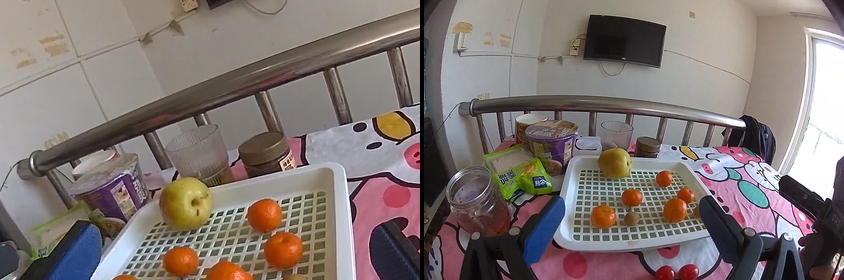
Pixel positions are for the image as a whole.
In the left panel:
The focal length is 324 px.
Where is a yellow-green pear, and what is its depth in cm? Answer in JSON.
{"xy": [185, 204], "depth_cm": 39.1}
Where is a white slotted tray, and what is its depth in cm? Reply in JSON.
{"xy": [345, 252], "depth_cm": 24.4}
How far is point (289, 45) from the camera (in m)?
1.591
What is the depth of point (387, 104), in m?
1.559
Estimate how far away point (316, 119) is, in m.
1.677
